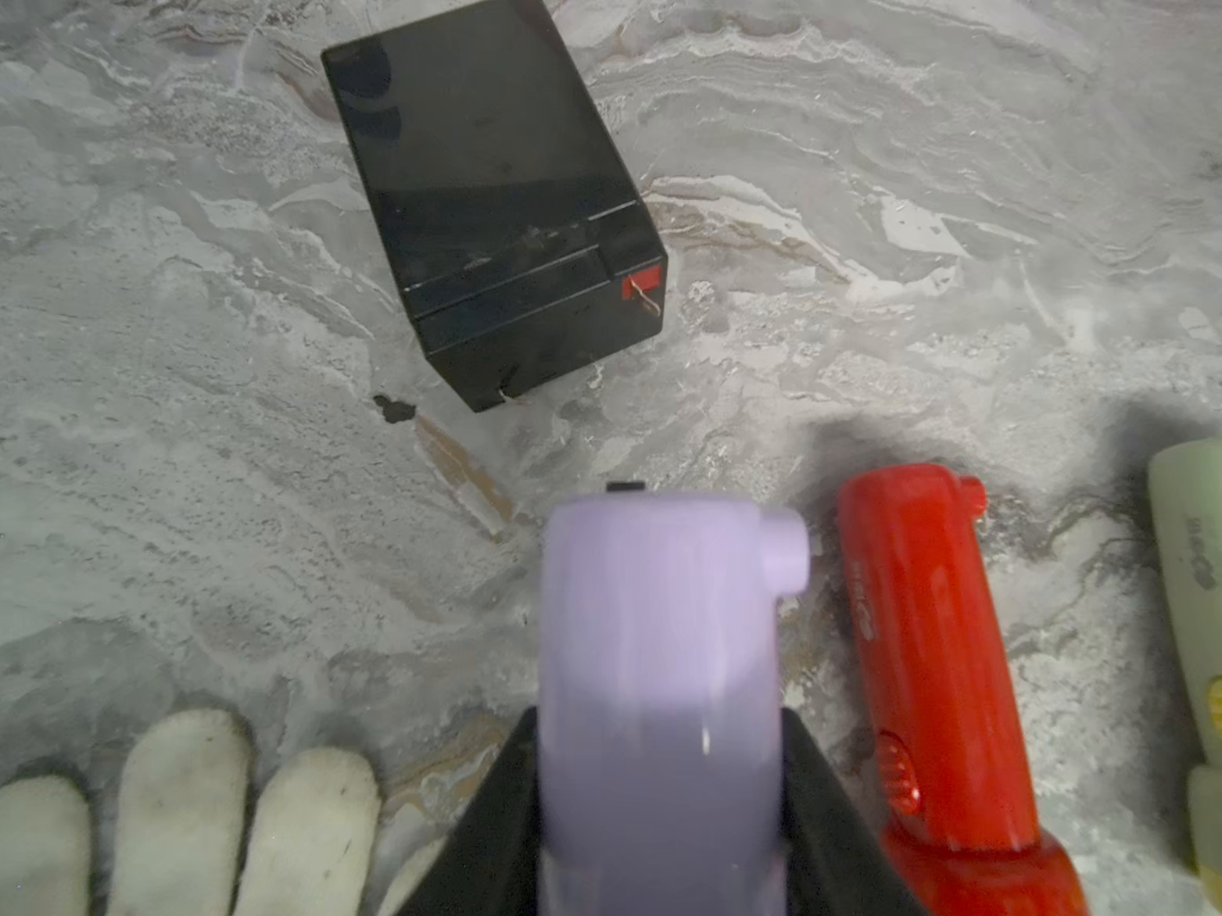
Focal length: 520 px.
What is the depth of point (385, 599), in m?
0.16
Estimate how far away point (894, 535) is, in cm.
14.7
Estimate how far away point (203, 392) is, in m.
0.18
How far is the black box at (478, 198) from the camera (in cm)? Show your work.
True size ≈ 7.1 cm
Edges: (381, 240), (613, 142)
Apparent size = √((613 - 381)² + (240 - 142)²) = 252 px
Depth = focal length × true size / apparent size = 520 × 7.1 / 252 = 14.7 cm
